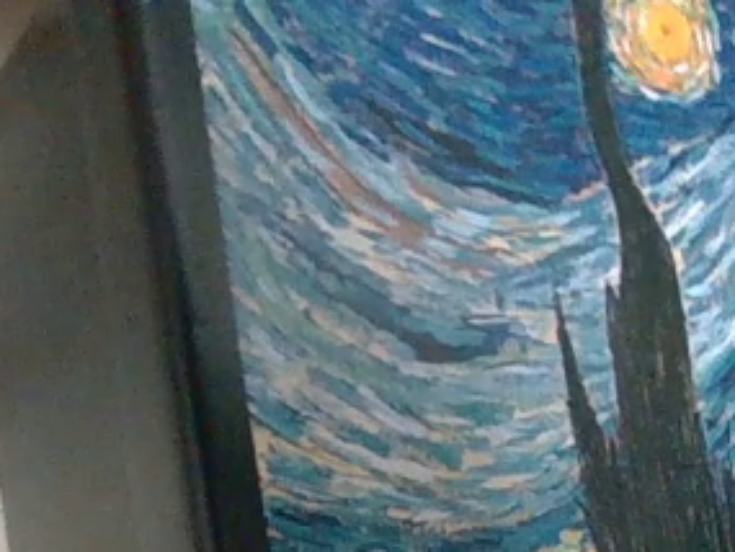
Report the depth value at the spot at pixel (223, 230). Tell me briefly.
The camera is separated from the spot at pixel (223, 230) by 85mm.

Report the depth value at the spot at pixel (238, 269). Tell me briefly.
The camera is separated from the spot at pixel (238, 269) by 85mm.

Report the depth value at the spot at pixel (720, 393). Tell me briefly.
The camera is separated from the spot at pixel (720, 393) by 110mm.

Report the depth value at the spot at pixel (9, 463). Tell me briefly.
The camera is separated from the spot at pixel (9, 463) by 142mm.

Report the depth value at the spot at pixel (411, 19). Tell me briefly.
The camera is separated from the spot at pixel (411, 19) by 97mm.

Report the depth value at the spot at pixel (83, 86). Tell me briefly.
The camera is separated from the spot at pixel (83, 86) by 94mm.

